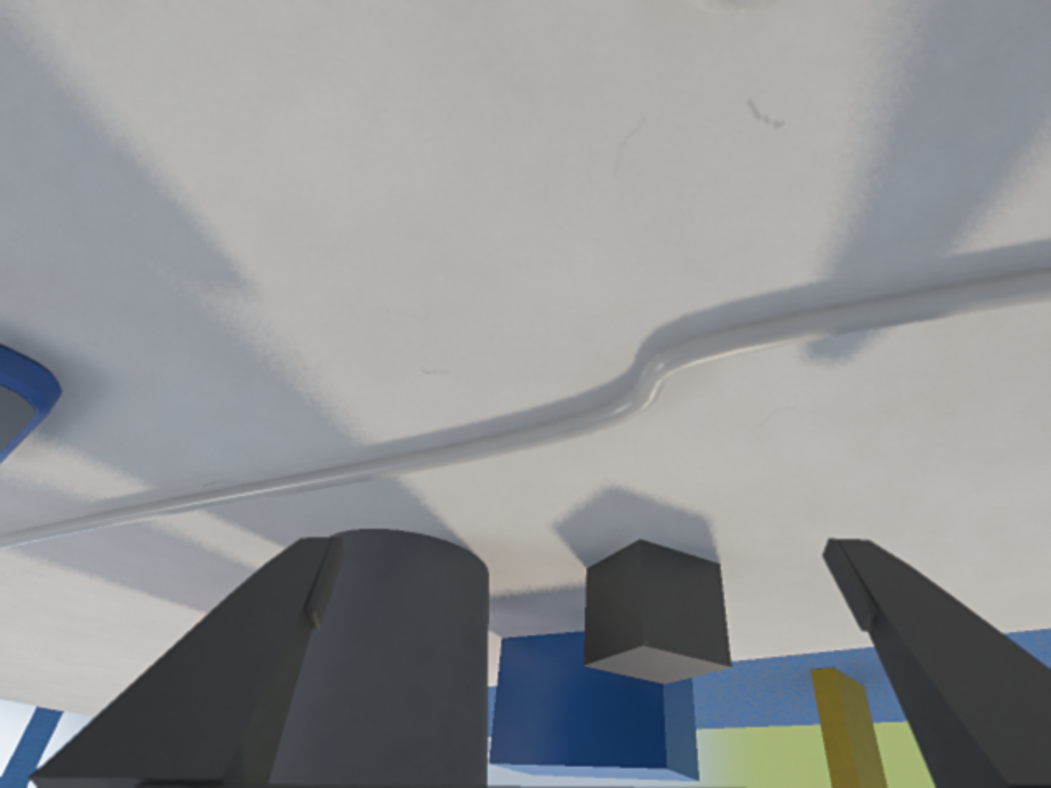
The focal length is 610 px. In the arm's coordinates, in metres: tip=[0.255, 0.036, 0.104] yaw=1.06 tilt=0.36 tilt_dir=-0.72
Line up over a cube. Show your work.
Cube: at (656, 614)
Where the gripper would land: (586, 425)
Error right in the image ≈ 0.024 m
Error up in the image ≈ -0.059 m
Image right, in the arm's axes = (cos(yaw), sin(yaw)) = (cos(1.06), sin(1.06)) = (0.489, 0.872)
Image up, in the arm's axes = (-sin(yaw), cos(yaw)) = (-0.872, 0.489)
Move = error right · image right + error up · image up = 0.024 · (0.489, 0.872) + (-0.059) · (-0.872, 0.489) = (0.063, -0.008) m
Target = tip + move = (0.255, 0.036) + (0.063, -0.008) = (0.318, 0.028) m
Length of the move = √(0.063² + (-0.008)²) = 0.064 m
Lined up before the move (within 0.02 m)? 0.064 ≥ 0.02, so no
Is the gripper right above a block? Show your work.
Block: at (588, 716)
Where the gripper would land: (586, 425)
Error right in the image ≈ 0.012 m
Error up in the image ≈ -0.152 m
Image right, in the arm's axes = (cos(yaw), sin(yaw)) = (cos(1.06), sin(1.06)) = (0.489, 0.872)
Image up, in the arm's axes = (-sin(yaw), cos(yaw)) = (-0.872, 0.489)
Move = error right · image right + error up · image up = 0.012 · (0.489, 0.872) + (-0.152) · (-0.872, 0.489) = (0.138, -0.064) m
Target = tip + move = (0.255, 0.036) + (0.138, -0.064) = (0.393, -0.028) m
Length of the move = √(0.138² + (-0.064)²) = 0.152 m
Lined up (within 0.02 m)? 0.152 ≥ 0.02, so no
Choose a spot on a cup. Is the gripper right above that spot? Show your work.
Cup: at (394, 670)
Where the gripper would land: (586, 425)
Error right in the image ≈ -0.046 m
Error up in the image ≈ -0.060 m
Image right, in the arm's axes = (cos(yaw), sin(yaw)) = (cos(1.06), sin(1.06)) = (0.489, 0.872)
Image up, in the arm's axes = (-sin(yaw), cos(yaw)) = (-0.872, 0.489)
Move = error right · image right + error up · image up = -0.046 · (0.489, 0.872) + (-0.060) · (-0.872, 0.489) = (0.030, -0.069) m
Target = tip + move = (0.255, 0.036) + (0.030, -0.069) = (0.285, -0.033) m
Length of the move = √(0.030² + (-0.069)²) = 0.075 m
Lined up (within 0.02 m)? 0.075 ≥ 0.02, so no
